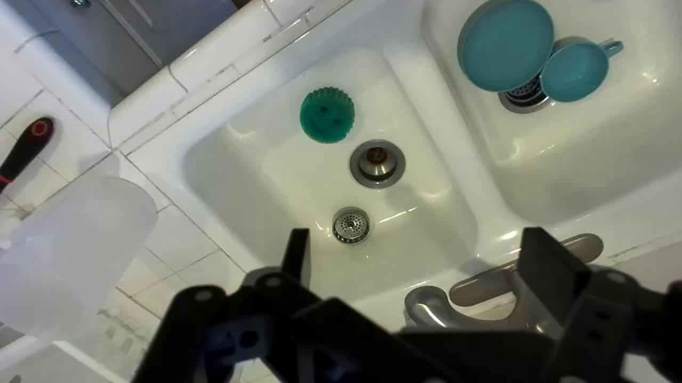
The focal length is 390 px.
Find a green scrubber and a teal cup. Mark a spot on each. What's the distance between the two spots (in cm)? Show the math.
Green scrubber: pixel (327, 108), depth: about 69.4 cm
Teal cup: pixel (574, 72), depth: about 64.7 cm
Offset across the image: about 41.2 cm
Depth offset = 69.4 - 64.7 = 4.7 cm
Total distance = sqrt(offset across the image^2 + depth offset^2) = sqrt(41.2^2 + 4.7^2) = 41.5 cm
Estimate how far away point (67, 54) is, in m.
0.52
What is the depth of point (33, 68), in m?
0.51
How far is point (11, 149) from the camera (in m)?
0.57
